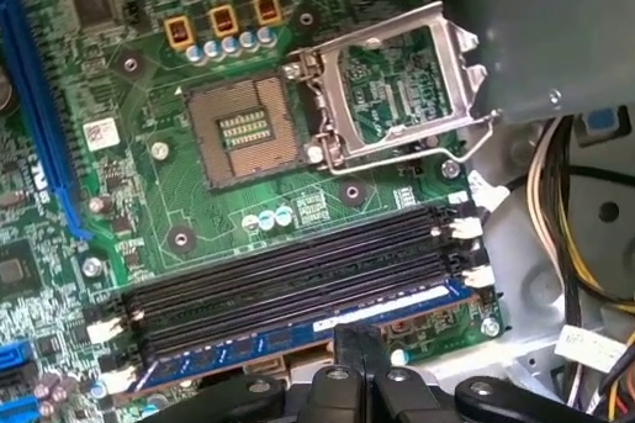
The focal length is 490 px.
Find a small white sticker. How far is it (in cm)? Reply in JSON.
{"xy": [586, 347], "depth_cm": 19.2}
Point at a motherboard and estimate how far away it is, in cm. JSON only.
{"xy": [167, 196], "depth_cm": 20.5}
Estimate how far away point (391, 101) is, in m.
0.208
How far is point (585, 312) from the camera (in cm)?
22.4
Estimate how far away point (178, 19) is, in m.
0.193
